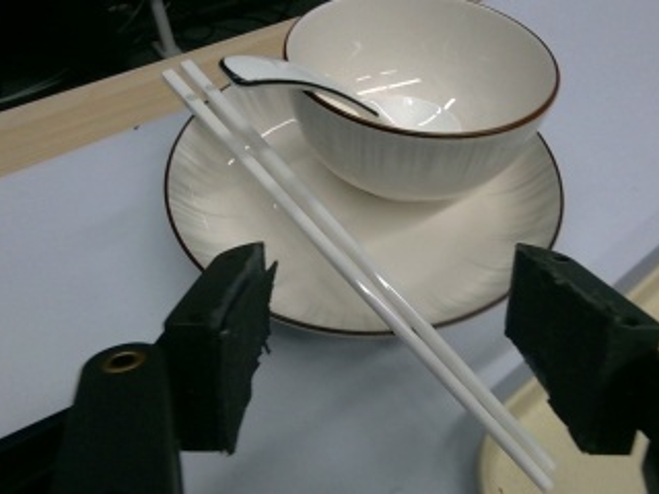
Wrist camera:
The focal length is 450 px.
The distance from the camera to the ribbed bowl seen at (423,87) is 0.230 m.
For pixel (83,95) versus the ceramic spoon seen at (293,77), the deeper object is pixel (83,95).
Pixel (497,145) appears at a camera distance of 0.161 m.
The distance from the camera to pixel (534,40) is 0.196 m.
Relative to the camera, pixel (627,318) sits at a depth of 0.068 m.
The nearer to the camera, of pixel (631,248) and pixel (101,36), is pixel (631,248).
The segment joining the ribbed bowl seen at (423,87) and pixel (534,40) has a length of 0.056 m.
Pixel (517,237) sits 0.199 m from the camera.
